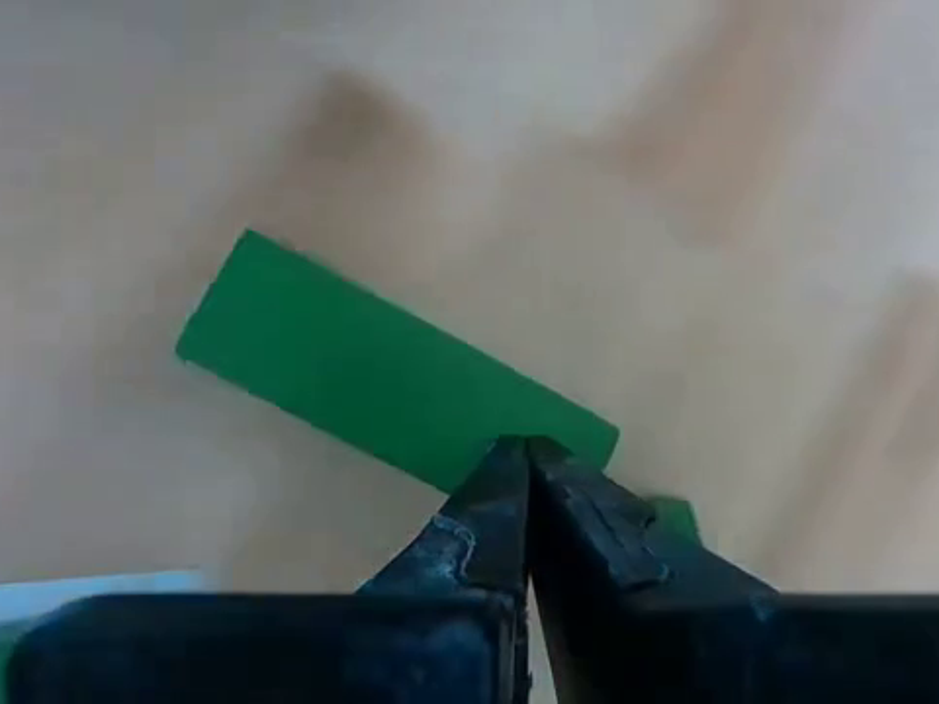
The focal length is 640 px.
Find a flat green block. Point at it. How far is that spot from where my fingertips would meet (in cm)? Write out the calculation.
Where the fingertips would meet: pixel (530, 468), depth ≈ 11.0 cm
Flat green block: pixel (370, 368), depth ≈ 11.9 cm
Ahead = object depth - fingertip depth = 11.9 - 11.0 = 0.9 cm
Right of the fingertips ≈ -2.9 cm
Down from the fingertips ≈ -1.7 cm
Straight-line distance = sqrt(ahead^2 + right^2 + down^2) = sqrt(0.9^2 + (-2.9)^2 + (-1.7)^2) = 3.5 cm
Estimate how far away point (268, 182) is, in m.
0.12
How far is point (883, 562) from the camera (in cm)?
14.2
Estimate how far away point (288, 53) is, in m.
0.12
